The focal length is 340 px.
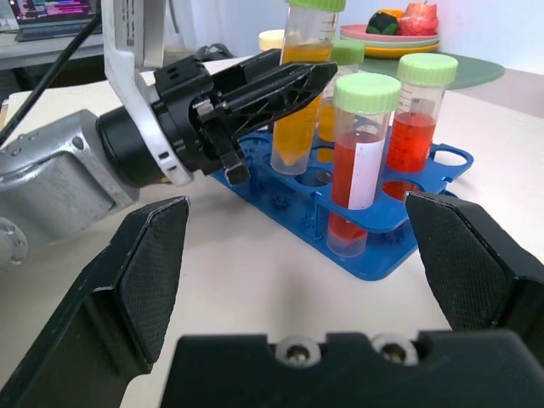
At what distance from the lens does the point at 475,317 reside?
0.228 feet

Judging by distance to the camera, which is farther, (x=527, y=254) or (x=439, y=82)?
(x=439, y=82)

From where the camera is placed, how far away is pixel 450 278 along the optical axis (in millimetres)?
79

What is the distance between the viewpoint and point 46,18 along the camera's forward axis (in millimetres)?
1227

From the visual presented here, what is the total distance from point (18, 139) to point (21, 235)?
0.050 meters

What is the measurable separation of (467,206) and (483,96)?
0.487 meters

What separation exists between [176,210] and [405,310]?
15.3cm

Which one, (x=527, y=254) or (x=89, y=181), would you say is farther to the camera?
(x=89, y=181)

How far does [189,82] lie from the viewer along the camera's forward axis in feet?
0.584

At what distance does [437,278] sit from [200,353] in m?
0.064

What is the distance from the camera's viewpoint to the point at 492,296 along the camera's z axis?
0.065 metres

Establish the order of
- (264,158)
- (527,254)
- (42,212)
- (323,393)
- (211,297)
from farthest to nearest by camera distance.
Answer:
(264,158) > (211,297) > (42,212) > (527,254) > (323,393)

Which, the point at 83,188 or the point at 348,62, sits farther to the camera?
the point at 348,62

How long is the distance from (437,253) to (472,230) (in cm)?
1.4

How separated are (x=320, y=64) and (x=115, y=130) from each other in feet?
0.391

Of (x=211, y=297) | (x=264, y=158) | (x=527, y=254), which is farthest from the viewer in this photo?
(x=264, y=158)

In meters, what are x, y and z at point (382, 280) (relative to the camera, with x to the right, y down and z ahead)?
(0.071, 0.048, 0.208)

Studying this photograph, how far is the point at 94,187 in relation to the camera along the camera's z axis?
0.181 m

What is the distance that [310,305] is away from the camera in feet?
0.640

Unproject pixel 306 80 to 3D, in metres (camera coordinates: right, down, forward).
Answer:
(0.021, -0.068, 0.186)

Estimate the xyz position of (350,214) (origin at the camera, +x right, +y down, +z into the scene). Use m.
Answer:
(0.048, 0.006, 0.195)

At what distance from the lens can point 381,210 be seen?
0.198 meters

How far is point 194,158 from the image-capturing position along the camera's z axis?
18.6cm
